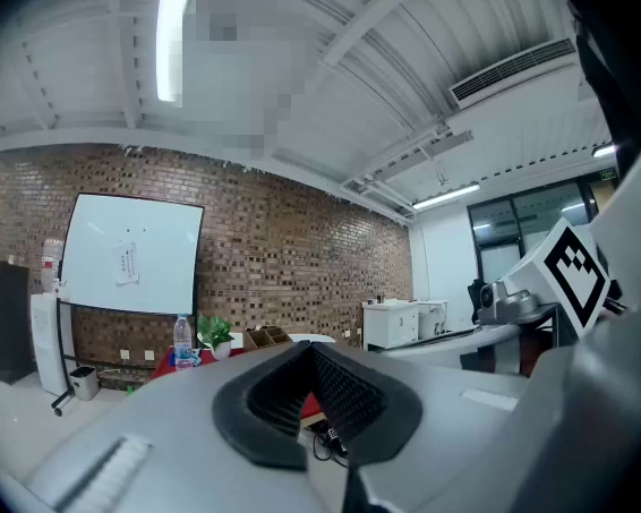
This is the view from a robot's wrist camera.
How far away does the upright bottle at [182, 343] sit from the point where this was shot? No need to be exact. Around 46cm.
I'd like the distance from the camera to the spot at [377, 287]. No need to be exact. I'd say 288cm.
Which object has the greater depth, the spot at [333, 257] or the spot at [432, 190]? I think the spot at [432, 190].
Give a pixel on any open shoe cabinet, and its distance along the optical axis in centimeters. This photo doesn't show any open shoe cabinet.
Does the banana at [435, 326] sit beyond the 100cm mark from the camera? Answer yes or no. I don't see a banana.
